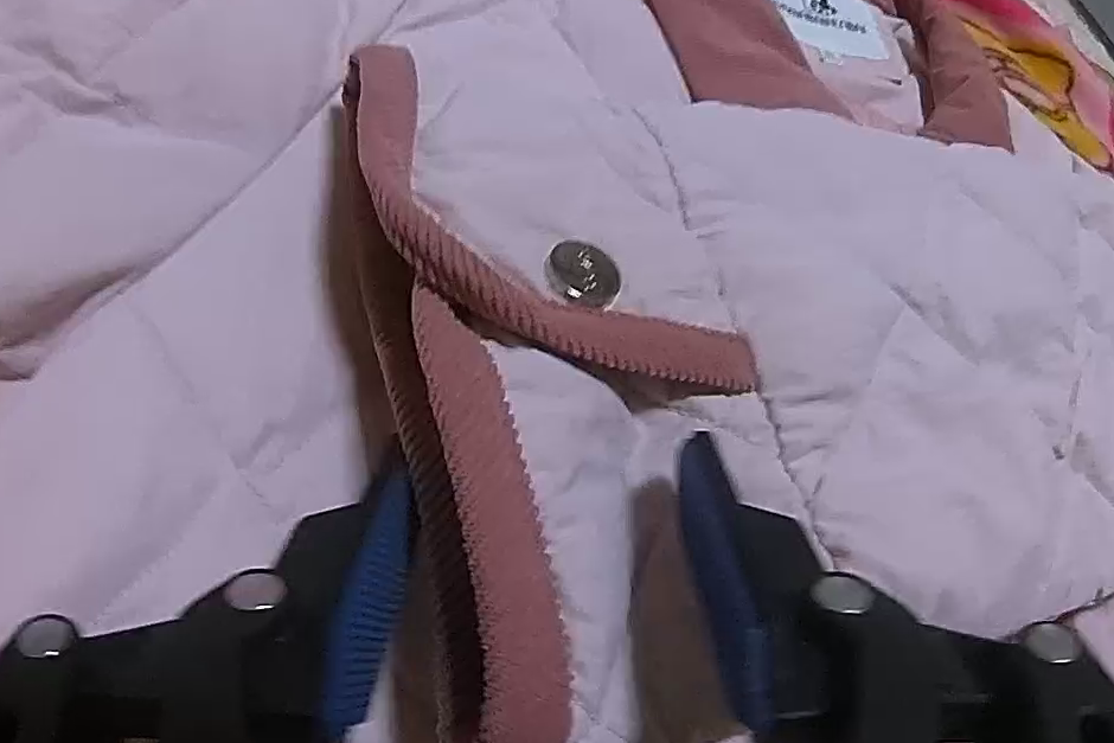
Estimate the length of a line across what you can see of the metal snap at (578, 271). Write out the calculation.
Real span ≈ 1.5 cm
Edge pixels: (547, 255), (618, 291)
Apparent span = √((618 − 547)² + (291 − 255)²) = 80 px
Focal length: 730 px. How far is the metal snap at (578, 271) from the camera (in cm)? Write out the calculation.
Depth = focal length × real span ÷ apparent span = 730 × 1.5 ÷ 80 = 13.7 cm
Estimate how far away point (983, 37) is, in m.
0.480
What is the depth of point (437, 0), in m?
0.208
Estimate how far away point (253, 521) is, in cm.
11.1
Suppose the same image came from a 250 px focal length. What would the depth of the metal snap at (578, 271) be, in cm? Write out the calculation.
Depth = focal length × real span ÷ apparent span = 250 × 1.5 ÷ 80 = 4.7 cm
